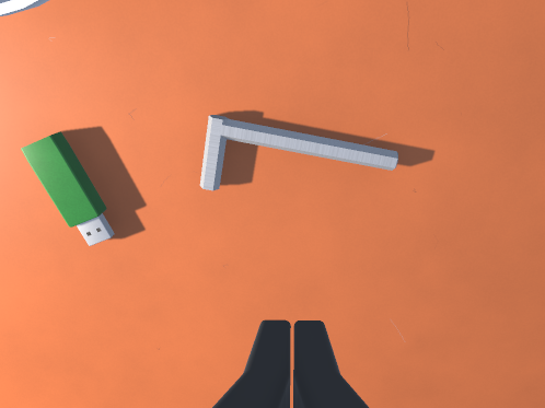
### What advance is still needed to bring the fingertips level with the hex key, in millimetres?
~103 mm

### In a straight line, how far is the USB stick from the fingertips, in millimetres?
~143 mm

### How far should you strafe to line up with the hex key, in millimetres?
left by 5 mm

### In the left-right direction, how far is the spot at pixel column 152, row 259 from the fingers, in millimetres?
left by 69 mm

### In your own frame, how far and which ways do you need to move to touch the spot at pixel column 529, row 66, in millimetres?
right by 98 mm, up by 64 mm, forward by 109 mm

### Left or right of the claw is the spot at pixel column 475, row 167?
right

